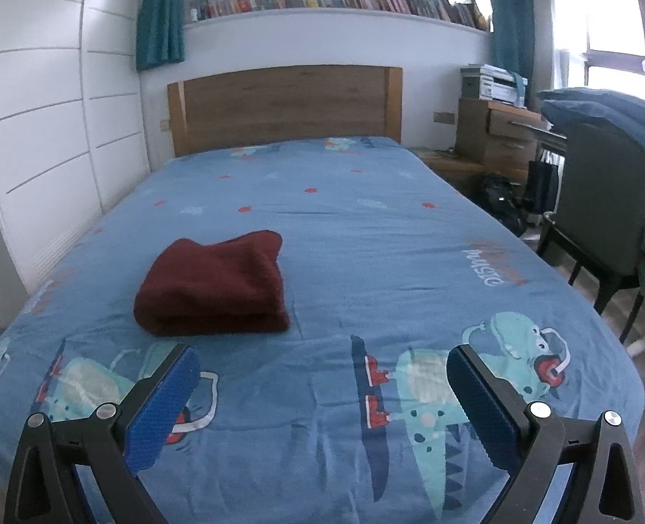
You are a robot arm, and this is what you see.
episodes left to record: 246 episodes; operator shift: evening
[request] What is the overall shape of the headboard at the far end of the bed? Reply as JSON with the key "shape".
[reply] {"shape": "rectangular"}
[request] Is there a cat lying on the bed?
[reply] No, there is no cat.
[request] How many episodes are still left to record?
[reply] 246 episodes
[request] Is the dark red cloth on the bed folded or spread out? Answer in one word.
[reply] Folded
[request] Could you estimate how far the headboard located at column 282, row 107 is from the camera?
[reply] ~1.73 m
